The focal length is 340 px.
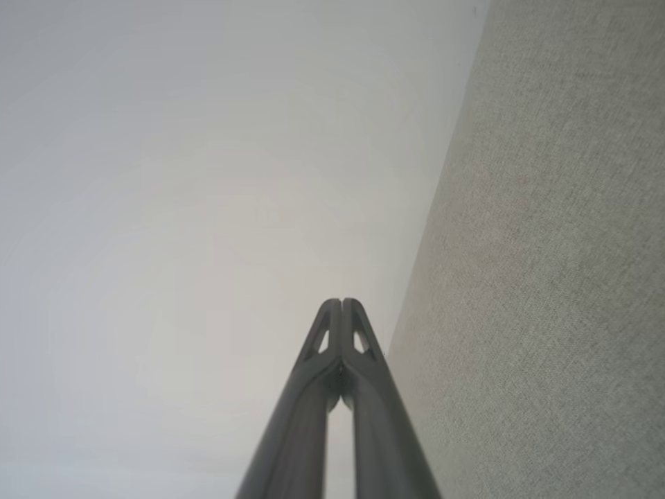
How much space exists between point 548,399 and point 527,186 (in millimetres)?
125

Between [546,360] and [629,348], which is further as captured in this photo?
[546,360]

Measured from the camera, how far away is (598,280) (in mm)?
153

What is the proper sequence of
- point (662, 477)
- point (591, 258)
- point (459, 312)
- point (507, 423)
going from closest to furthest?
point (662, 477)
point (591, 258)
point (507, 423)
point (459, 312)

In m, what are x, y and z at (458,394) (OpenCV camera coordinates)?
(0.105, 0.121, 0.281)

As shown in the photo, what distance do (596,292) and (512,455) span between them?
12.0cm

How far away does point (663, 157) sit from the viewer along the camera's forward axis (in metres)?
0.126

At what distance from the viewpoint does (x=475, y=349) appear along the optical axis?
25.8cm

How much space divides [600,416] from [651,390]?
30 millimetres

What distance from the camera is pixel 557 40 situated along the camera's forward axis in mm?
197

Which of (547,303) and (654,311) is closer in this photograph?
(654,311)

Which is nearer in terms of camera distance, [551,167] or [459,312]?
[551,167]

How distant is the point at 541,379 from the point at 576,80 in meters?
0.164

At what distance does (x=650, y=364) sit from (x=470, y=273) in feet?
0.502

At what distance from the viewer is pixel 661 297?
0.125 meters

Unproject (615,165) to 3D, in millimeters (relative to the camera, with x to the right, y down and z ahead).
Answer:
(127, -38, 148)

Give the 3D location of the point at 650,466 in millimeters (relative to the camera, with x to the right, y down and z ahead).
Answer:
(124, 85, 125)

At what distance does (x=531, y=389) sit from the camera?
194mm

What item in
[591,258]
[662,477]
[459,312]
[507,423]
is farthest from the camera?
[459,312]

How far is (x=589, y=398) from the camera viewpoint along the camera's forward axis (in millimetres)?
155

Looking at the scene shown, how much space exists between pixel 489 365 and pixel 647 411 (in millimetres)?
113

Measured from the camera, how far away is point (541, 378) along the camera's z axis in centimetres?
18.6

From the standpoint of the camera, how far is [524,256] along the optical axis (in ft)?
0.688
